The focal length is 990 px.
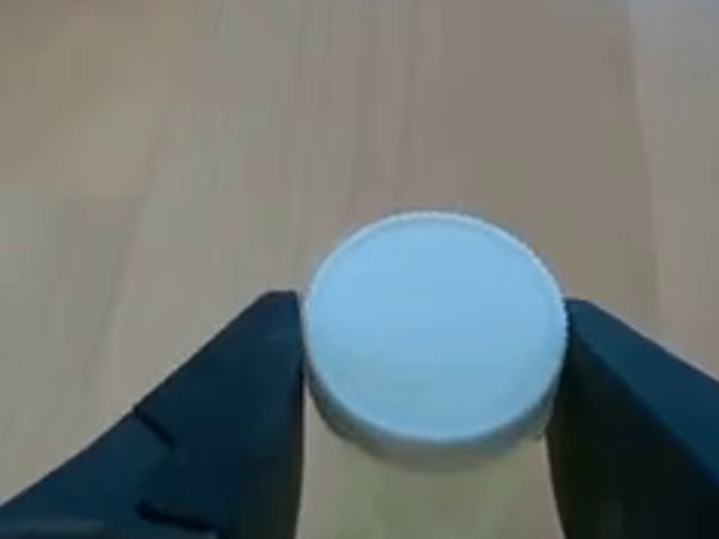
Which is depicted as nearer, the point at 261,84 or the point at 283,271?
the point at 283,271

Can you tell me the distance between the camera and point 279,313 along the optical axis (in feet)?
0.320

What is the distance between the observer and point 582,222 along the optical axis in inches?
7.21

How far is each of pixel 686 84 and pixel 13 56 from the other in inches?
5.50

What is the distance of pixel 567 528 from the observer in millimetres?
99

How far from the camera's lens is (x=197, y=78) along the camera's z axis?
0.199m

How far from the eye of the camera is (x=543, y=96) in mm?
200

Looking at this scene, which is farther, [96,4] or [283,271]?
[96,4]

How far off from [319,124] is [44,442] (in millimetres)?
78

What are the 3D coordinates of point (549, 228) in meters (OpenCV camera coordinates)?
(0.035, -0.008, 0.182)

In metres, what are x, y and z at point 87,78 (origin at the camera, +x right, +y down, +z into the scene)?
(-0.055, -0.039, 0.197)

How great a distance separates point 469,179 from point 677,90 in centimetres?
5.1

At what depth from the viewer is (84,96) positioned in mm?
195

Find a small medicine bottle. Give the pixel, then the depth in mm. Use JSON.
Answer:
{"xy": [426, 378], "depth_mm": 96}

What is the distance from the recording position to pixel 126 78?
19.8 cm

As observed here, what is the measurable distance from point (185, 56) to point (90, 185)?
3.7 cm

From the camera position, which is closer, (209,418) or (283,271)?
(209,418)

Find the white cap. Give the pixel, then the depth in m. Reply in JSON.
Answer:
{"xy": [335, 365], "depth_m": 0.097}

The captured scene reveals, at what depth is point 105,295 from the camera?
0.170 m
